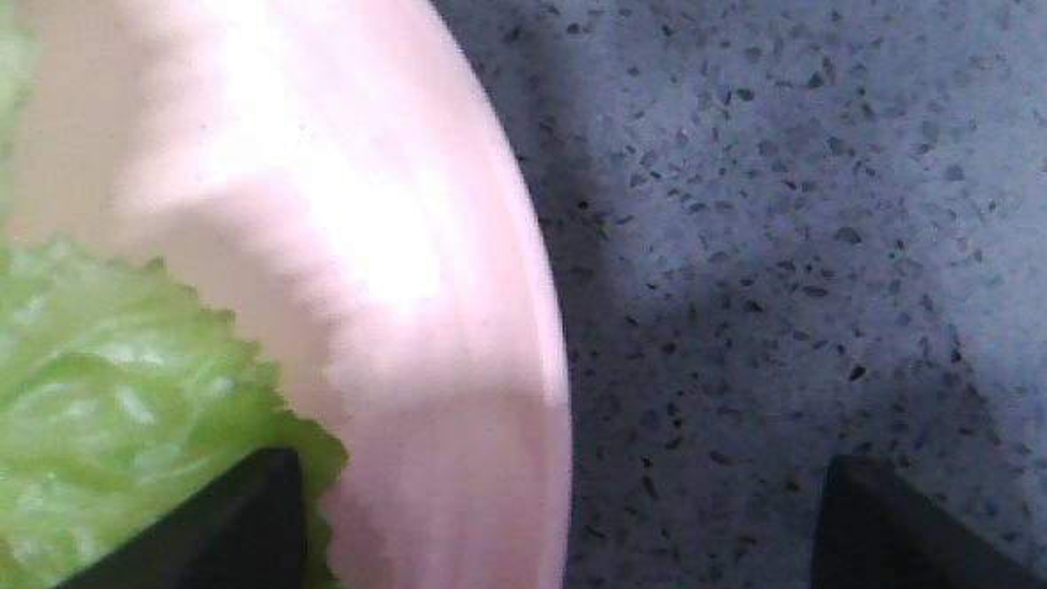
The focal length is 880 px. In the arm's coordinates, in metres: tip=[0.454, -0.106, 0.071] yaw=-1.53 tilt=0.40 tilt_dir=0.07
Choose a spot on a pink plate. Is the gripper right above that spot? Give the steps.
Pink plate: at (258, 112)
Where the gripper would land: (569, 519)
Gap right in the image ~ -0.048 m
Gap up in the image ~ 0.057 m
Image right, in the arm's axes = (cos(yaw), sin(yaw)) = (cos(-1.53), sin(-1.53)) = (0.041, -0.999)
Image up, in the arm's axes = (-sin(yaw), cos(yaw)) = (0.999, 0.041)
Move = gap right * image right + gap up * image up = -0.048 * (0.041, -0.999) + 0.057 * (0.999, 0.041) = (0.055, 0.050) m
Target = tip + move = (0.454, -0.106) + (0.055, 0.050) = (0.509, -0.056) m
Distance to move = sqrt(0.055**2 + 0.050**2) = 0.074 m
Lined up (within 0.02 m)? 0.074 >= 0.02, so no
